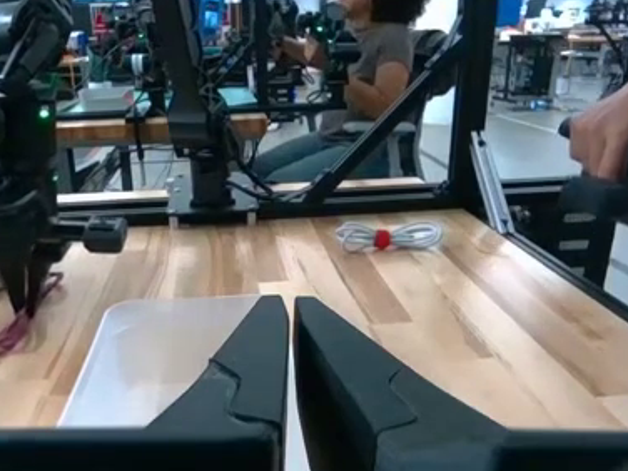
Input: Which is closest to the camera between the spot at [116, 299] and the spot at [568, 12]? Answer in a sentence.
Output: Weighing the spot at [116, 299] against the spot at [568, 12] for camera distance, the nearer is the spot at [116, 299].
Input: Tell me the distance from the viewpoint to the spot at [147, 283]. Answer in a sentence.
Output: The camera's distance to the spot at [147, 283] comes out to 56.5 centimetres.
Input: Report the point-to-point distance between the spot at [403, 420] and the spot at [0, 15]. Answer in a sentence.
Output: A straight line from the spot at [403, 420] to the spot at [0, 15] would be 45.0 centimetres long.
